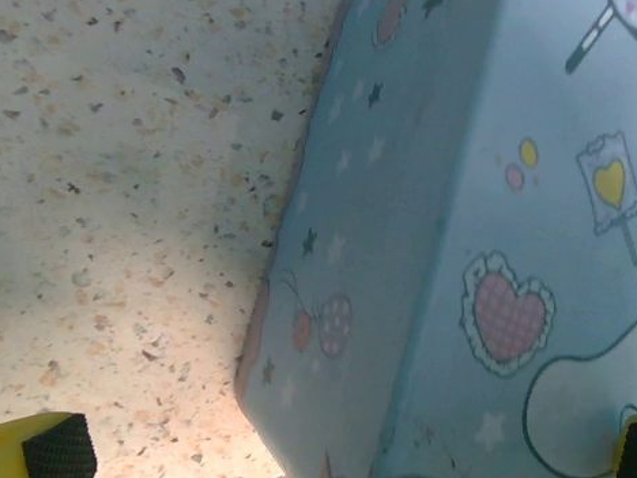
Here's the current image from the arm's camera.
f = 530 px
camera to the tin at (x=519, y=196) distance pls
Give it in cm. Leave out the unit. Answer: 8
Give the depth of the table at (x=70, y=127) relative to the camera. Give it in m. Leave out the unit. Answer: 0.12
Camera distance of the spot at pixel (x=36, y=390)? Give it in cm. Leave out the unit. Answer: 12
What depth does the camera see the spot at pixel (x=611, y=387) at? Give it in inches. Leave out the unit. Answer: 3
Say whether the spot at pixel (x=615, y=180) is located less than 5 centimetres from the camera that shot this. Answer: Nope
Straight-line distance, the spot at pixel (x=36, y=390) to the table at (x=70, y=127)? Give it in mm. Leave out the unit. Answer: 60
